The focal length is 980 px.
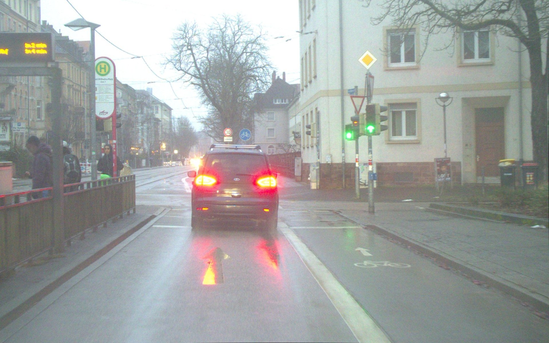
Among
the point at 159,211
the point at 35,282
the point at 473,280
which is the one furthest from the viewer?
the point at 159,211

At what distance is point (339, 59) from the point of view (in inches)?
1608

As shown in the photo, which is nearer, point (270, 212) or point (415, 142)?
point (270, 212)

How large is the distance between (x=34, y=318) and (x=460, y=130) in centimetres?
3181

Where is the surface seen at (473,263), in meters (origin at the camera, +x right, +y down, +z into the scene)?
(2.74, 1.29, 13.31)

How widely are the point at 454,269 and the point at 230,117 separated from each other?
182 feet

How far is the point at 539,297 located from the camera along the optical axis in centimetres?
1004

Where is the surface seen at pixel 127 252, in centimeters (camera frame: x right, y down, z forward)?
(-230, 133, 1555)

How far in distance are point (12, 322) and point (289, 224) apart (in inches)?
455

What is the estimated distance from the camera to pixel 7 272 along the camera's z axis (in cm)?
1062

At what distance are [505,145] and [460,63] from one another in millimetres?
3740

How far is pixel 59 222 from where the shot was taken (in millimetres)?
13663

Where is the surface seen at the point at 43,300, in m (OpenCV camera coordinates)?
(-2.35, 1.34, 10.01)

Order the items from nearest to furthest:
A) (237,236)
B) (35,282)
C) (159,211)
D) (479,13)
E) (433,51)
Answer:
(35,282) → (237,236) → (159,211) → (479,13) → (433,51)

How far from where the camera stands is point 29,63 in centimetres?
1419

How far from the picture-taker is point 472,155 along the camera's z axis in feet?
128

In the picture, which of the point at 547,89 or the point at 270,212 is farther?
the point at 547,89

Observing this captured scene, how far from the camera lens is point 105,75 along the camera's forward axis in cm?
2199

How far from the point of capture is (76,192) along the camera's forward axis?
1527 cm

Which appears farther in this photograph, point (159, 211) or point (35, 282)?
point (159, 211)

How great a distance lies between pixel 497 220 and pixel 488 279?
30.0 feet

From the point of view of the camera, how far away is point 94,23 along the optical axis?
19005 millimetres

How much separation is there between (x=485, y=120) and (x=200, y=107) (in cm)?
3189
